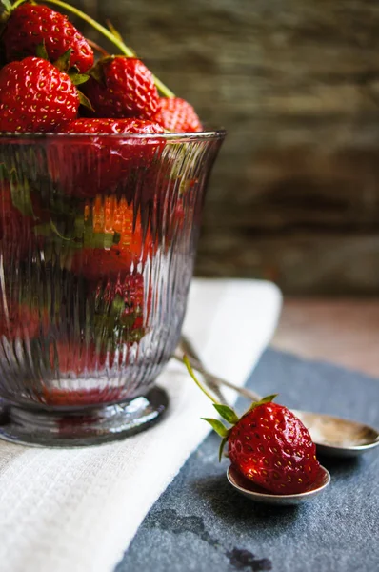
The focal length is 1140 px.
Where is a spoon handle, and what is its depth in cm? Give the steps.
Pixel: (216, 377)
Edges: (173, 354), (258, 400)
Apparent size = √((258 − 173)² + (400 − 354)²) = 97 px
Real size ≈ 3.8 cm
Distance from the camera = focal length × real size / apparent size = 1140 × 3.8 / 97 = 44.7 cm
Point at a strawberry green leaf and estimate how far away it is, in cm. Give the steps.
Pixel: (20, 194)
Edges: (11, 170), (29, 215)
Apparent size = √((29 − 11)² + (215 − 170)²) = 48 px
Real size ≈ 1.5 cm
Distance from the camera = focal length × real size / apparent size = 1140 × 1.5 / 48 = 35.6 cm
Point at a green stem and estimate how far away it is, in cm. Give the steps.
Pixel: (196, 379)
Edges: (183, 356), (213, 402)
Apparent size = √((213 − 183)² + (402 − 356)²) = 55 px
Real size ≈ 1.9 cm
Distance from the camera = focal length × real size / apparent size = 1140 × 1.9 / 55 = 39.4 cm
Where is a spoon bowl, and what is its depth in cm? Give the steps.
Pixel: (273, 498)
Edges: (231, 485), (323, 490)
Apparent size = √((323 − 231)² + (490 − 485)²) = 92 px
Real size ≈ 2.9 cm
Distance from the camera = focal length × real size / apparent size = 1140 × 2.9 / 92 = 35.9 cm
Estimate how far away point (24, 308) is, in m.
0.378
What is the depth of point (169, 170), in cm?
37.7
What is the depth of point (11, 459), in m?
0.377
